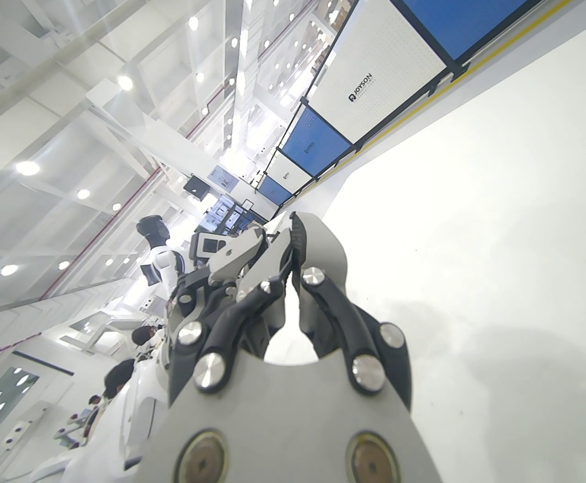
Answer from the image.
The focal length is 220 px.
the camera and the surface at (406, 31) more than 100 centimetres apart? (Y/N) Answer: Y
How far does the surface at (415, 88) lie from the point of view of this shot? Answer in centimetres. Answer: about 205.3 centimetres
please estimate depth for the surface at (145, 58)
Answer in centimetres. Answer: about 475.9 centimetres
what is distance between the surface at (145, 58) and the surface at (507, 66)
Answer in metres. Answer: about 6.670 metres
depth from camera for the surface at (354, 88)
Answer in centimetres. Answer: about 231.2 centimetres
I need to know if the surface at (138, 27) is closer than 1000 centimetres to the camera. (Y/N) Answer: Y
